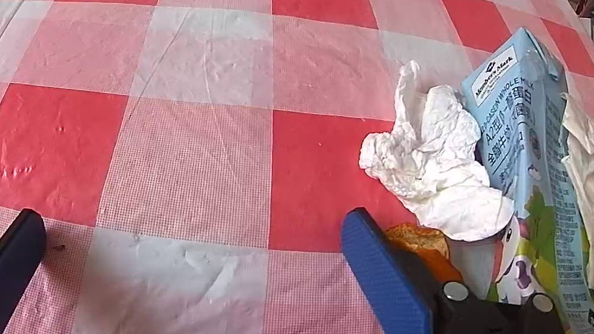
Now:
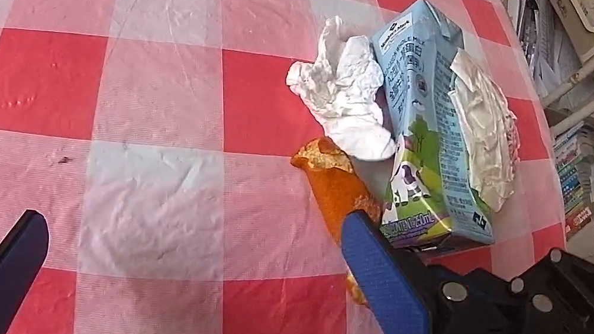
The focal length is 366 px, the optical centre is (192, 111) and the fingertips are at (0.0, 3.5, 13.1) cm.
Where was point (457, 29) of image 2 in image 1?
[560, 65]
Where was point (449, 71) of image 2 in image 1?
[558, 122]
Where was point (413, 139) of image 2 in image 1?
[529, 222]
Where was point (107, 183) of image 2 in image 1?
[109, 283]
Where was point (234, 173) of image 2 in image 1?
[280, 277]
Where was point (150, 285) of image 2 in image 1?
out of view
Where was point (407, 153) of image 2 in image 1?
[523, 243]
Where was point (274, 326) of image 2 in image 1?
out of view
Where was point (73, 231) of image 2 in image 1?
out of view
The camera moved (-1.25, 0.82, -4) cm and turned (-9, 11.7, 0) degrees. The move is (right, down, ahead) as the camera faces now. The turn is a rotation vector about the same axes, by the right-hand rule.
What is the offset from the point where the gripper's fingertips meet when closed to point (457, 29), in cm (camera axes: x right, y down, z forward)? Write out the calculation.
Same point in image 1: (560, 65)
Lens distortion: too large to triangulate
Depth by eye ≈ 15.4 cm
Right of the camera ≈ 14.2 cm
Down from the camera ≈ -4.4 cm
Offset = (right, down, depth) - fingertips = (14.2, -4.4, 15.4) - (0.0, 3.5, 13.1) = (14.2, -7.9, 2.3) cm
Would the fingertips close on that exact spot? no
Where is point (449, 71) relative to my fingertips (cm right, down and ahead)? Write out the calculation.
Same point in image 1: (558, 122)
Lens distortion: too large to triangulate
Depth by eye ≈ 14.6 cm
Right of the camera ≈ 12.6 cm
Down from the camera ≈ -1.9 cm
Offset = (right, down, depth) - fingertips = (12.6, -1.9, 14.6) - (0.0, 3.5, 13.1) = (12.6, -5.4, 1.5) cm
Would the fingertips close on that exact spot? no
